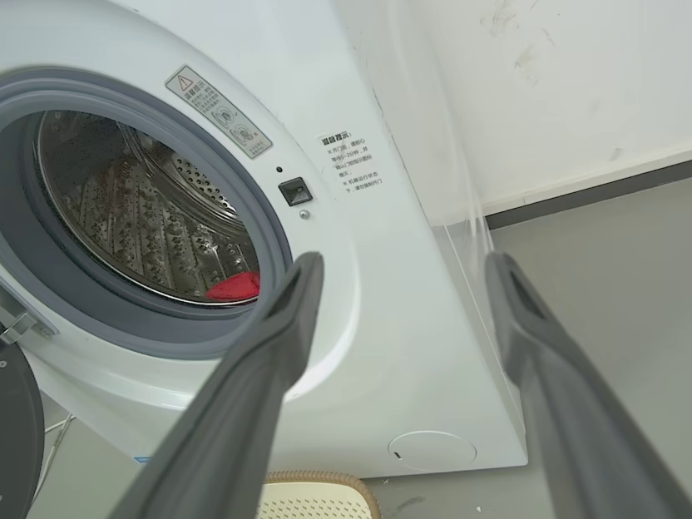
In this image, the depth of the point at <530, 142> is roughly 86.0 centimeters.
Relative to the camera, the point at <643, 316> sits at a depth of 63.2 centimeters.
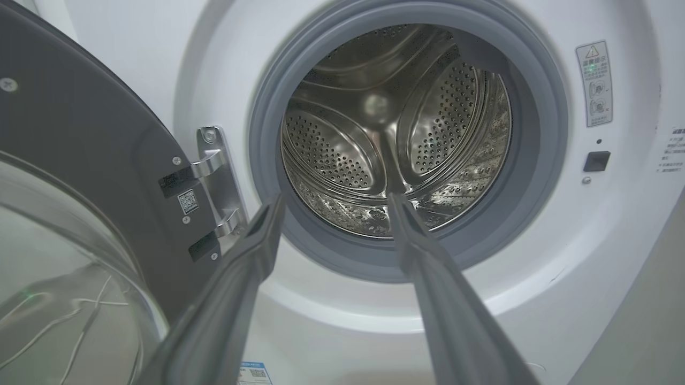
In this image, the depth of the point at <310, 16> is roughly 23.5 centimeters.
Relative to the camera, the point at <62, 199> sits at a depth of 17.0 centimeters.
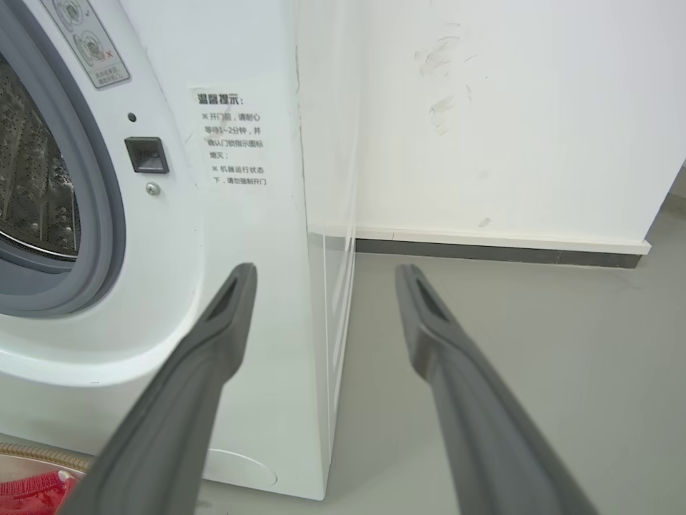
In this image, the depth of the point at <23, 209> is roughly 51.4 centimeters.
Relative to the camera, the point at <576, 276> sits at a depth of 87.0 centimeters.
